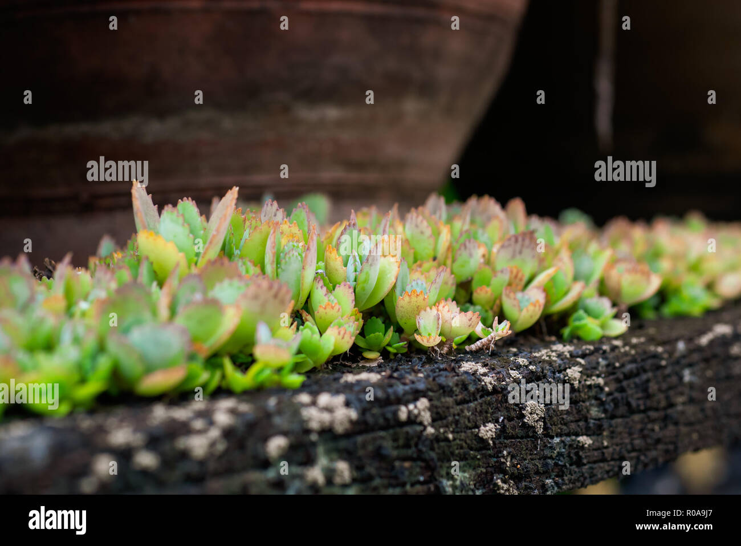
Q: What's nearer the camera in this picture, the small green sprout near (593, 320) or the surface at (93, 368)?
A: surface at (93, 368)
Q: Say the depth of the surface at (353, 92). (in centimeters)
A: 70.6
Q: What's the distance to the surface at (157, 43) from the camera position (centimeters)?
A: 63.9
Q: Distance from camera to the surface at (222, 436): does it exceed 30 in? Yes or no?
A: no
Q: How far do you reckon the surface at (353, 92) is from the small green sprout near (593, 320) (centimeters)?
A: 26.8
